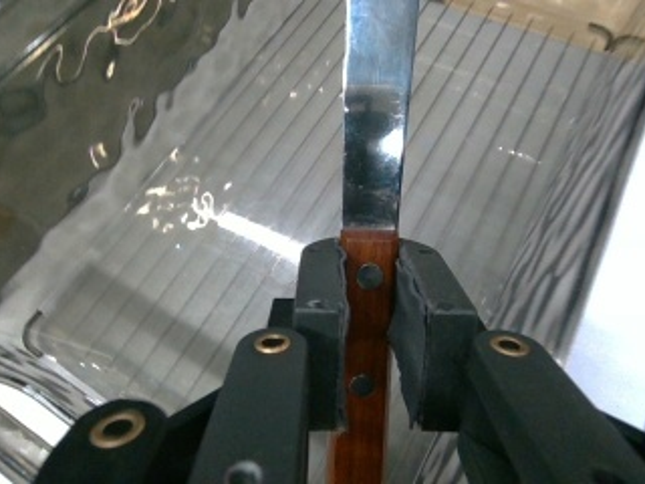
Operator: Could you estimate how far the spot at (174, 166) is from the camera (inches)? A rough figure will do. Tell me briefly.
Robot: Close to 8 inches.
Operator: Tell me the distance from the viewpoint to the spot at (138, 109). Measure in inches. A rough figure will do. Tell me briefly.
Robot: Looks like 7 inches.
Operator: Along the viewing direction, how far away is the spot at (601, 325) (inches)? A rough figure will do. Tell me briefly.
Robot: It's about 6 inches away.
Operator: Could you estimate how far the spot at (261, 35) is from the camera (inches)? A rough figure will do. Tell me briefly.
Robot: The camera is 8 inches from the spot at (261, 35).
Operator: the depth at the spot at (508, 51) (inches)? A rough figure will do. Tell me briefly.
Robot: The camera is 8 inches from the spot at (508, 51).
